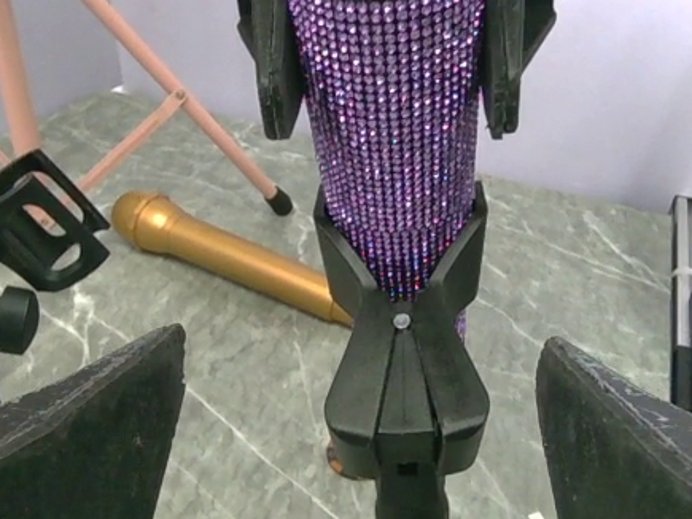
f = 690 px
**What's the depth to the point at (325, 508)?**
About 0.384m.

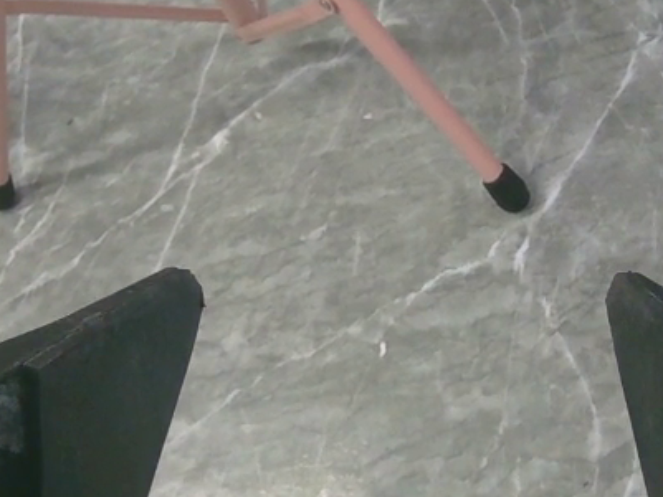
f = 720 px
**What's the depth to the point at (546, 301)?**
About 0.376m.

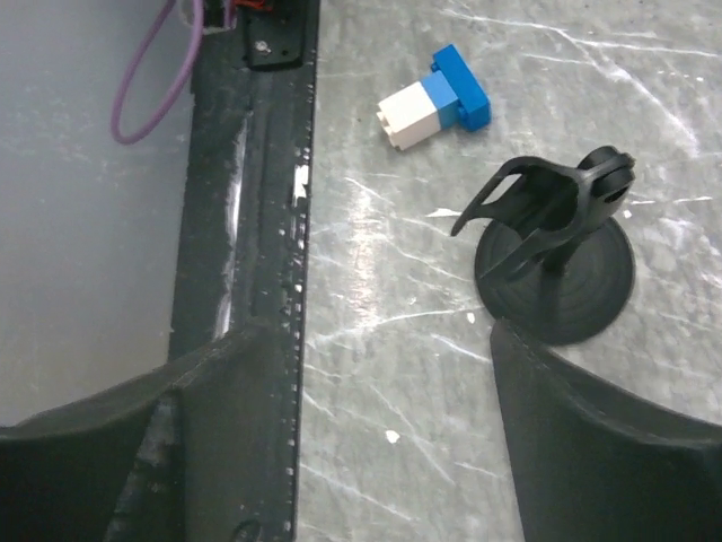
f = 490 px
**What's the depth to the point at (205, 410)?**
About 0.099m.

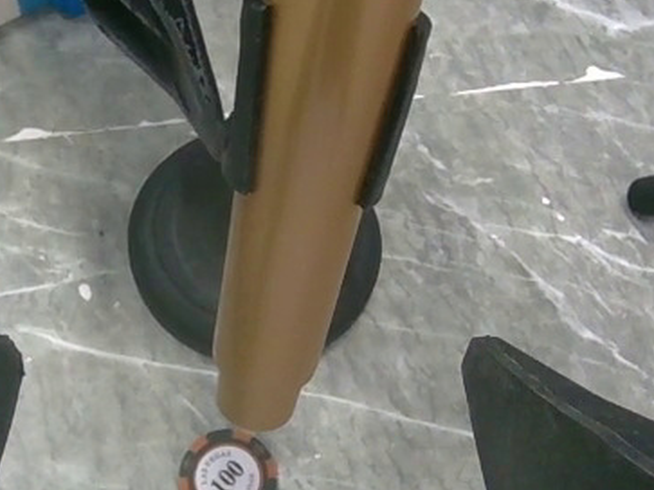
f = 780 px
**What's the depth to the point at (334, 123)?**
About 0.170m.

